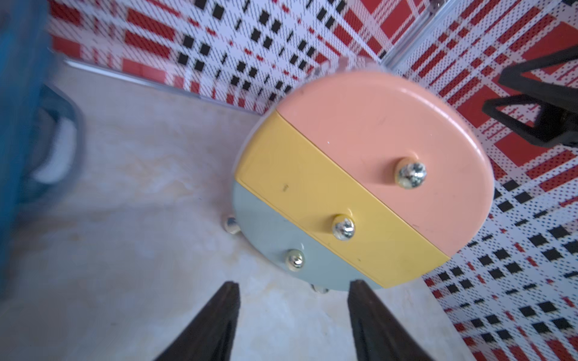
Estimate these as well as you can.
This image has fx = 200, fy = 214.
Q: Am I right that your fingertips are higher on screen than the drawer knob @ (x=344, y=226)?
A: No.
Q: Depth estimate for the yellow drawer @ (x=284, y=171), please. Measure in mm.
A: 178 mm.
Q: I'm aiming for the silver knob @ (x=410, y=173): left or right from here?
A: Right.
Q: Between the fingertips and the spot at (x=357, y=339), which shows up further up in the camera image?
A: The fingertips.
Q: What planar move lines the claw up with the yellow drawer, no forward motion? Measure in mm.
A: Left 7 mm; up 13 mm.
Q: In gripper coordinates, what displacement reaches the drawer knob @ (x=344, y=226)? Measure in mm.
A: Right 47 mm; down 32 mm; forward 84 mm.
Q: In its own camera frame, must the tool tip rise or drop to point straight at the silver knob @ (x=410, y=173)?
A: Up.
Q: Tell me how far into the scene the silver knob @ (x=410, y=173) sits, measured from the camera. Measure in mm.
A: 149 mm.
